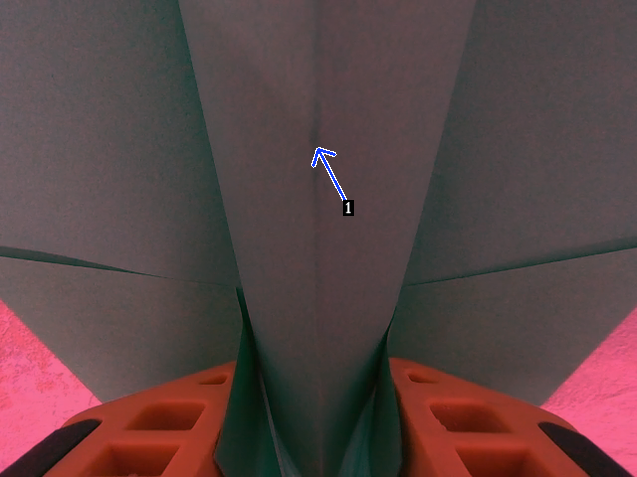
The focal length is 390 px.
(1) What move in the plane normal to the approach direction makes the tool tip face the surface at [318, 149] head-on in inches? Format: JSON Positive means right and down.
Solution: {"right_in": 0.0, "down_in": -2.3}
